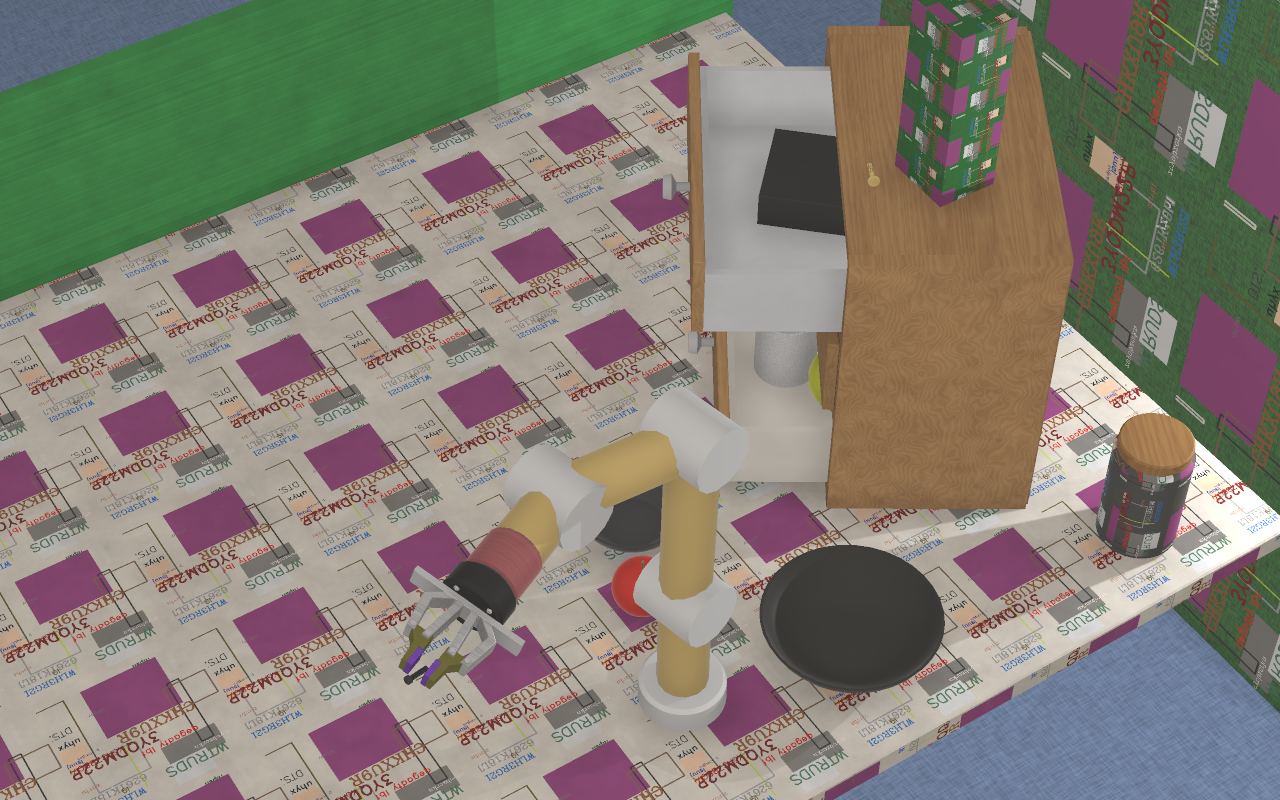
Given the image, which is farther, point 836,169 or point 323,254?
point 323,254

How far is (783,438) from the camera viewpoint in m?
2.45

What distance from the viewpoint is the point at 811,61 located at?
413.4 centimetres

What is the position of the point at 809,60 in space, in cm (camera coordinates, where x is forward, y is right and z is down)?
(413.6, 30.2, -60.6)

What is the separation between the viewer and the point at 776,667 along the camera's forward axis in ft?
7.71

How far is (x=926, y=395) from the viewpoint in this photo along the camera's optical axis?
93.29 inches

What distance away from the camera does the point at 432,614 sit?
94.34 inches

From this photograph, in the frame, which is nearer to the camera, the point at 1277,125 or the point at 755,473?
the point at 755,473

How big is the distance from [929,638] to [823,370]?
0.971 ft

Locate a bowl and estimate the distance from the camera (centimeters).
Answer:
[852, 618], 239.0 centimeters

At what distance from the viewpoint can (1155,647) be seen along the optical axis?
3.23 metres

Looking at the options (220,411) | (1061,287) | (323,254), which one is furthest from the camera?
(323,254)

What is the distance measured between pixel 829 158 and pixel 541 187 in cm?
51.3

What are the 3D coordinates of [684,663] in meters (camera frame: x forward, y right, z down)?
(2.242, 0.043, 0.255)

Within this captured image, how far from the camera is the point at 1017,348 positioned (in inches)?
91.34

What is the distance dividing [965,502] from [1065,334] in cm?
30.3

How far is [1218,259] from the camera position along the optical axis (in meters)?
2.88

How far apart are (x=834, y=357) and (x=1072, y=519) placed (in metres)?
0.34
